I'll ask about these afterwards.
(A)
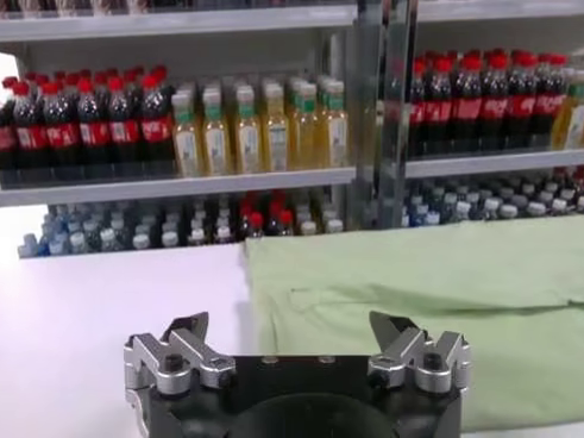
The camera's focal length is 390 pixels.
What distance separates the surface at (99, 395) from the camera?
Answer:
Roughly 24.7 cm
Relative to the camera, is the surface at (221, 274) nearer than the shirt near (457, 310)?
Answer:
No
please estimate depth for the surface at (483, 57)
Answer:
Roughly 115.3 cm
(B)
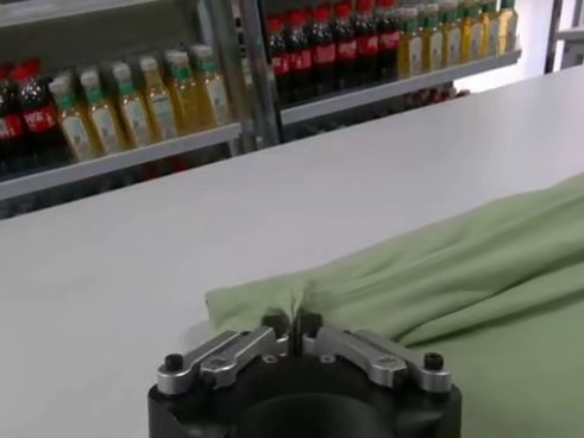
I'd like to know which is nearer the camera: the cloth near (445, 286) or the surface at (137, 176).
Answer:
The cloth near (445, 286)
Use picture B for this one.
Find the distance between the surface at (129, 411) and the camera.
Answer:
Roughly 20.4 cm
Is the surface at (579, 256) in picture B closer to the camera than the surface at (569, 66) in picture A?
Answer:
Yes
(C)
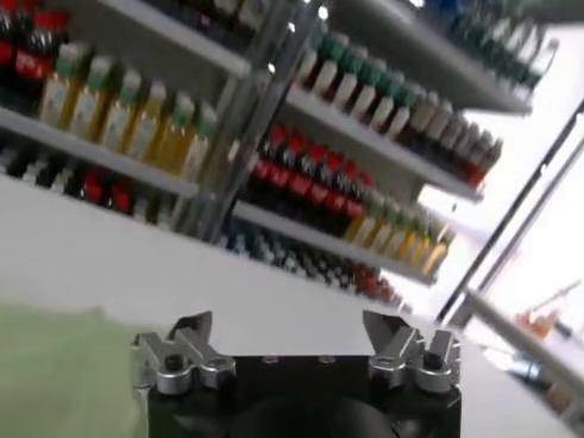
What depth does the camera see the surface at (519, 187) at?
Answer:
Roughly 232.7 cm
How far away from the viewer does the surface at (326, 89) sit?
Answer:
Roughly 116.5 cm
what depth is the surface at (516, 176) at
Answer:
Roughly 228.3 cm
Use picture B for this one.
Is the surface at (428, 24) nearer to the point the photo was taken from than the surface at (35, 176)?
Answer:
No
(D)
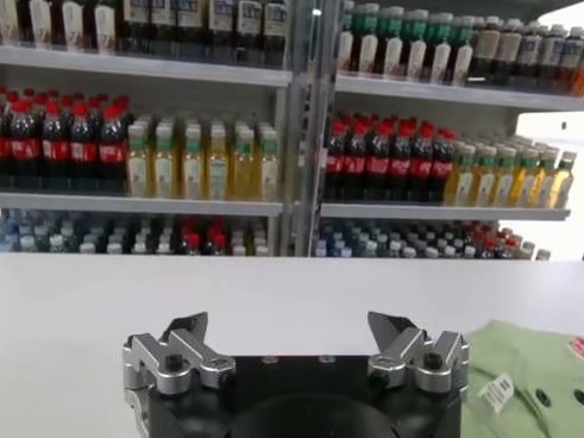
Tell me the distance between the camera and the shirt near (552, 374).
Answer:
Roughly 35.2 cm
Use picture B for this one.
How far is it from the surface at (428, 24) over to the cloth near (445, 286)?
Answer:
Roughly 117.5 cm
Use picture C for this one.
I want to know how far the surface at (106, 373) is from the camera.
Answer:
Roughly 28.6 cm
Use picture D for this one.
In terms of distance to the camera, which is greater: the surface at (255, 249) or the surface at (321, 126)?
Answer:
The surface at (255, 249)
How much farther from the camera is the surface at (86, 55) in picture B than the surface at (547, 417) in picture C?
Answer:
48.5 cm
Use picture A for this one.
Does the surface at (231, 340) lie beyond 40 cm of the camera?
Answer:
No
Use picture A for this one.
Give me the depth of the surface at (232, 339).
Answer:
Roughly 29.8 cm
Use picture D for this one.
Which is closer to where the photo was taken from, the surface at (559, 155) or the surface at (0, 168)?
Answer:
The surface at (0, 168)
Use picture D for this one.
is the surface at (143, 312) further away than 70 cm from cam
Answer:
No
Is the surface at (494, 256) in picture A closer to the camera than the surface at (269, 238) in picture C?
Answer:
Yes
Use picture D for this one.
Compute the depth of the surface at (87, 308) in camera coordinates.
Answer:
Roughly 42.9 cm
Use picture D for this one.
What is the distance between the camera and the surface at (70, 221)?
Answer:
Roughly 117.3 cm
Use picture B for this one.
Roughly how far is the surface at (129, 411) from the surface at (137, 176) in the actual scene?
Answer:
Roughly 107.6 cm
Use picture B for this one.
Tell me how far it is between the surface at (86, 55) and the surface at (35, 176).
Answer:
Roughly 47.2 cm
